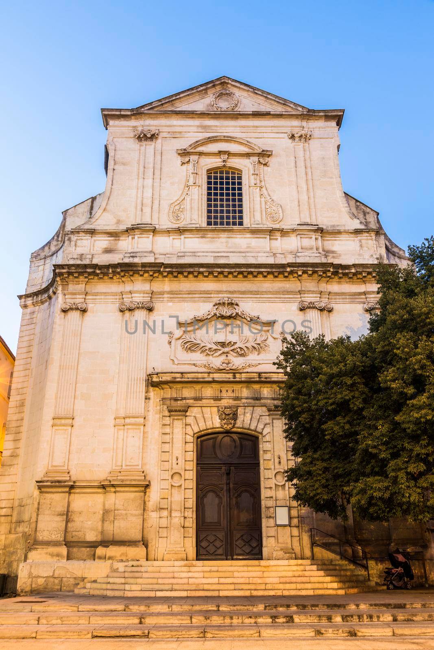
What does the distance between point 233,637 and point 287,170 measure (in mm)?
16149

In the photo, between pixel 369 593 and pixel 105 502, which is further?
pixel 105 502

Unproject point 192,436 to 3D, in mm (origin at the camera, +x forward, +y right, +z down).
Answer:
(17062, -708, 3198)

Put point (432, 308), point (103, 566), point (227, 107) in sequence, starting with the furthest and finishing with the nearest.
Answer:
point (227, 107) → point (103, 566) → point (432, 308)

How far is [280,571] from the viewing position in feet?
45.9

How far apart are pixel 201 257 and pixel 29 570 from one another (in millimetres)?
10265

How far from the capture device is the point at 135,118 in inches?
848

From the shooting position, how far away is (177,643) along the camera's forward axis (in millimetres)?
8062

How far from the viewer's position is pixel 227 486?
16.8m

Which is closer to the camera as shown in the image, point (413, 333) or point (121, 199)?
point (413, 333)

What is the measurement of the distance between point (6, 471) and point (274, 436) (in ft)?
27.0

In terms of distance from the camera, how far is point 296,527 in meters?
16.2

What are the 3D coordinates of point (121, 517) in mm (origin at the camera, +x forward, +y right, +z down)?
(15961, -2563, 5153)

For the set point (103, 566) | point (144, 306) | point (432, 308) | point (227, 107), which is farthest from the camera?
point (227, 107)

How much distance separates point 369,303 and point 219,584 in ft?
32.4

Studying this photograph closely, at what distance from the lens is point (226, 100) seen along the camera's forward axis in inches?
877

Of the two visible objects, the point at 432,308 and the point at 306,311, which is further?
the point at 306,311

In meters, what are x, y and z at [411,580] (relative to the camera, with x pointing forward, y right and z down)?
(15.07, 4.90, 6.45)

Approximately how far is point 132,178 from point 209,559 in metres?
12.5

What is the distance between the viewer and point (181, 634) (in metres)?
8.57

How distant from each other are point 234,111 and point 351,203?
5399 mm

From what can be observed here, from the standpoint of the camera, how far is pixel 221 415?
17141mm

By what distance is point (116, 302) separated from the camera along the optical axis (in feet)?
61.6
